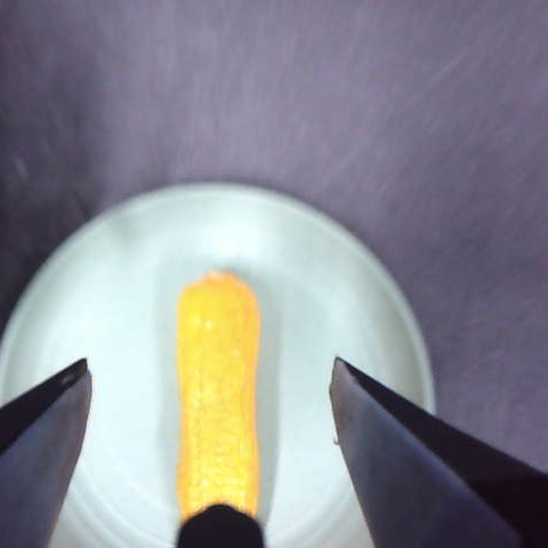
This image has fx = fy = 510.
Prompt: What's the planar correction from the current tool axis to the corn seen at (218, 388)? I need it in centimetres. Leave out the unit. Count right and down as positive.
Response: [0.3, 5.5]

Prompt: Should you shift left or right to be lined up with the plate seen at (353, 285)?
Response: right

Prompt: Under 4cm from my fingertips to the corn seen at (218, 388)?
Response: no

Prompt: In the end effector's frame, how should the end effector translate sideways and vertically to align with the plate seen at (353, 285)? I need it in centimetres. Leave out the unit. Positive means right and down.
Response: [7.0, 2.6]

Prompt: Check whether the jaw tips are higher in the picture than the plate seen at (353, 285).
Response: no

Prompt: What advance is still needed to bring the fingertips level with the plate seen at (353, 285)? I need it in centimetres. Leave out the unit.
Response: 11.9

